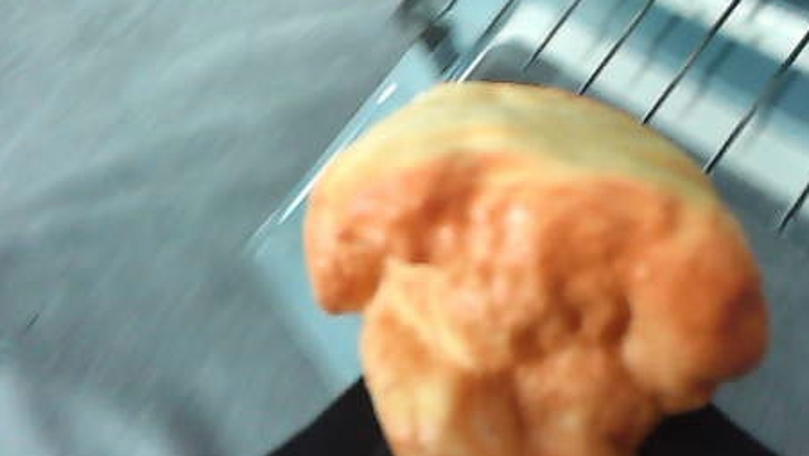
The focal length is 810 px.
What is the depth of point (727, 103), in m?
0.288
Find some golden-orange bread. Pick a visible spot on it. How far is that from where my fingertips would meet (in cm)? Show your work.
Where the fingertips would meet: pixel (521, 330), depth ≈ 12.3 cm
Golden-orange bread: pixel (549, 273), depth ≈ 7.4 cm
Forward = object depth - fingertip depth = 7.4 - 12.3 = -4.9 cm
Right of the fingertips ≈ 0.2 cm
Down from the fingertips ≈ -1.7 cm
Straight-line distance = √(forward² + right² + down²) = √((-4.9)² + 0.2² + (-1.7)²) = 5.2 cm
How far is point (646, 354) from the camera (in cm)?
7.7
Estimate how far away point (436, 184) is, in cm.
7.8
